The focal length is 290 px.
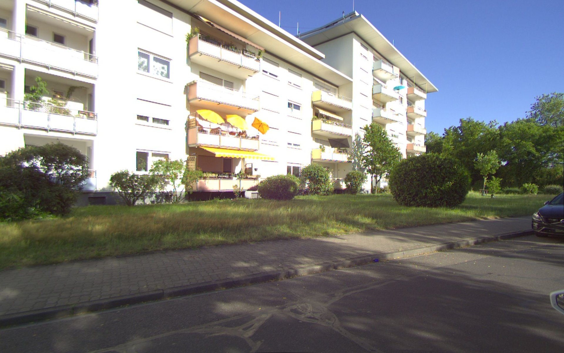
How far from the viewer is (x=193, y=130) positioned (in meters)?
18.0

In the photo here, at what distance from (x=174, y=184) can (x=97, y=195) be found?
419 centimetres

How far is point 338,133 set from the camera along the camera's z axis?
31.2 m

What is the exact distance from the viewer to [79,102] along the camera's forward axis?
15.5 metres

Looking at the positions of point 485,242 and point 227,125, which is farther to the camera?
point 227,125

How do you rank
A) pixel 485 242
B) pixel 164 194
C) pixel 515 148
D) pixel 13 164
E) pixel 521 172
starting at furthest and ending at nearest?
pixel 521 172, pixel 515 148, pixel 164 194, pixel 13 164, pixel 485 242

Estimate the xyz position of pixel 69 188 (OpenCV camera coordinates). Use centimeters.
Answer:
(-726, 33, 978)

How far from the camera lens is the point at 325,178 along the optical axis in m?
25.4

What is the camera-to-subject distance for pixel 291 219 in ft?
28.7

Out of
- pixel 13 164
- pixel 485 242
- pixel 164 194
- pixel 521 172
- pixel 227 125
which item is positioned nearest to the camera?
pixel 485 242

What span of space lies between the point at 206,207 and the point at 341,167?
23535 mm

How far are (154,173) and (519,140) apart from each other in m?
47.1

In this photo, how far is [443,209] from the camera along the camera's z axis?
12.5m

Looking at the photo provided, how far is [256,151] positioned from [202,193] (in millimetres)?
4683

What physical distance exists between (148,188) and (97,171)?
10.6 ft

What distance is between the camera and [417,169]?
14.4 m

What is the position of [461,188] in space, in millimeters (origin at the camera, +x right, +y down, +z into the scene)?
(8906, 467, 14532)

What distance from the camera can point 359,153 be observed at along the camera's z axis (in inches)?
1306

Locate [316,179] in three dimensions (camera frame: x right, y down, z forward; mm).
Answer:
(2809, 54, 25053)

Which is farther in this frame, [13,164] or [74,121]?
[74,121]

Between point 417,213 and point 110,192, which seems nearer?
point 417,213

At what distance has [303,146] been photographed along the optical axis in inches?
1102

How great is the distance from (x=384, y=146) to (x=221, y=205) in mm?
22135
